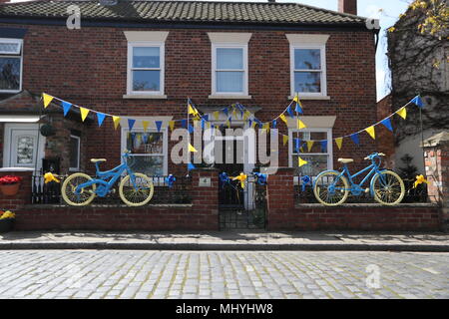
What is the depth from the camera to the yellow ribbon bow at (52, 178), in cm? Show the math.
Opposite edges: (43, 179), (59, 179)
Actual span across the view: about 35.9 cm
Span in pixels = 59 - 43 = 16 px
Focal length: about 320 px
Distance from the camera = focal length * actual span / span in pixels = 320 * 35.9 / 16 = 718.0 cm
